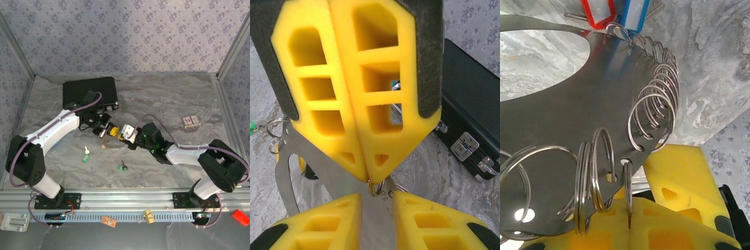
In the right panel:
(1) How far back is the point at column 741, row 128 relative to the point at column 731, row 208, as seen by the camera?
a) 524 mm b) 1071 mm
Solution: a
(2) What's the depth to the point at column 585, row 47?
a) 480 mm b) 221 mm
Solution: b
(3) Give me the depth of the point at column 693, row 53.
a) 159 mm b) 310 mm
Solution: b
(4) Quick check: how far is the point at column 741, row 128 from the point at column 688, row 36?
a) 2155 mm b) 481 mm c) 1018 mm d) 227 mm
Solution: b
(5) i need the depth for the point at column 688, row 36
a) 113 mm b) 177 mm c) 279 mm
Solution: c
(6) Need depth of the point at column 703, row 42 from the camera.
a) 304 mm b) 3099 mm c) 1429 mm d) 659 mm
Solution: a
(7) What's the depth of the point at column 640, row 232 in this frame?
a) 116 mm b) 69 mm c) 41 mm
Solution: b
